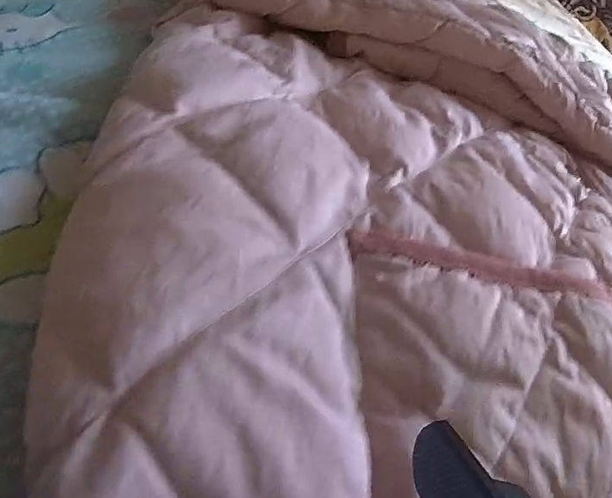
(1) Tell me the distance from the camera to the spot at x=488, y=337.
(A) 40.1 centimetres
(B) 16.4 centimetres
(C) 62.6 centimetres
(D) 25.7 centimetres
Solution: (B) 16.4 centimetres
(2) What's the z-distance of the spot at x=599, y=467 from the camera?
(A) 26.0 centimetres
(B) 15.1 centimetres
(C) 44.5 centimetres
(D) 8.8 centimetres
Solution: (B) 15.1 centimetres
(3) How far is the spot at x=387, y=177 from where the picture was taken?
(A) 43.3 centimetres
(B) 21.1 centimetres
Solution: (B) 21.1 centimetres
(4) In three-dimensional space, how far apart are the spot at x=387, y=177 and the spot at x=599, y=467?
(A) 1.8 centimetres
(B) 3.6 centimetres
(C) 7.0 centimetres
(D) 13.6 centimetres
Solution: (D) 13.6 centimetres
